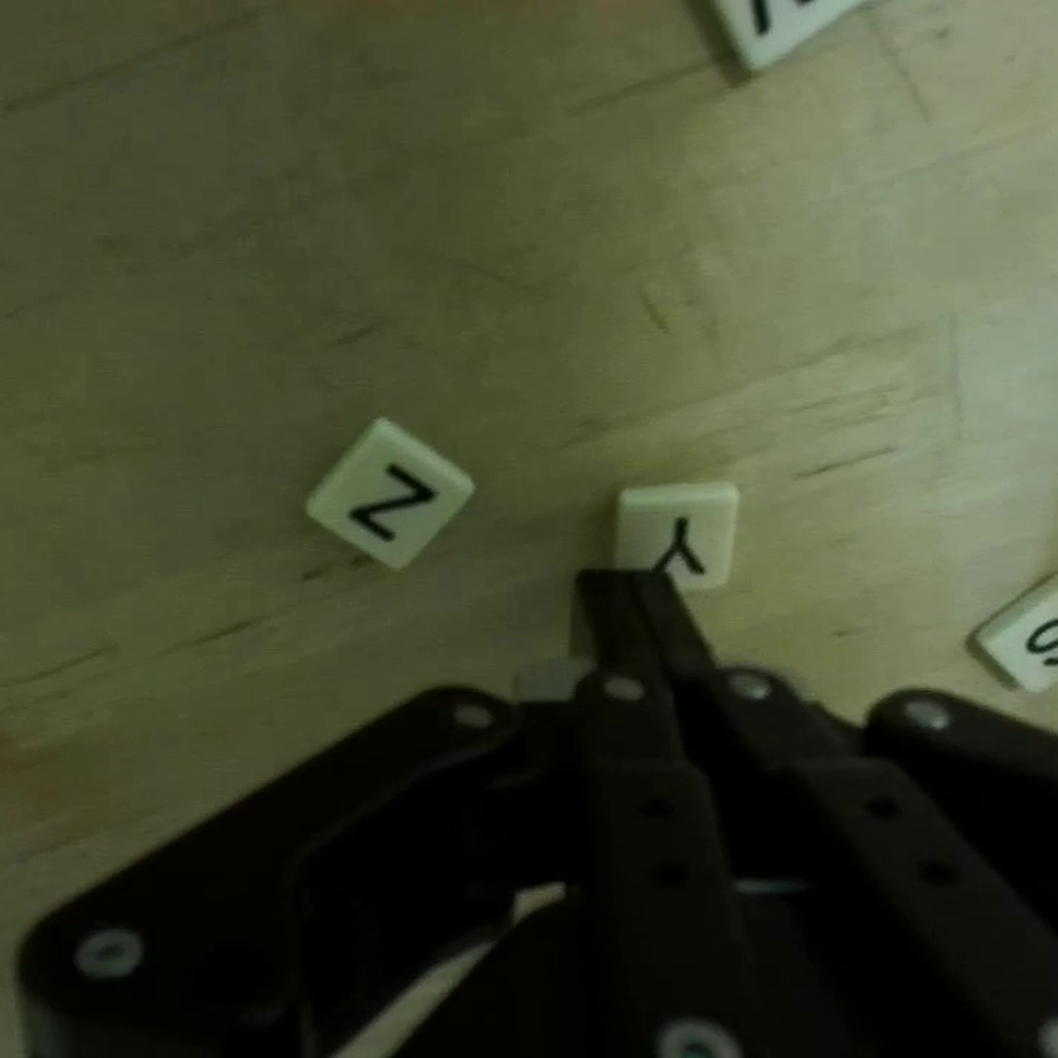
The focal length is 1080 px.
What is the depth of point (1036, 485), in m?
0.176
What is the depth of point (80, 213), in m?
0.139
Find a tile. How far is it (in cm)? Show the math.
Pixel: (391, 494)
Edges: (355, 545), (427, 445)
Size in pixels = √((427 − 355)² + (545 − 445)²) = 123 px
Real size ≈ 1.9 cm
Depth = focal length × real size / size in pixels = 1080 × 1.9 / 123 = 16.7 cm
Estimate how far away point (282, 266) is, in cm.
14.5
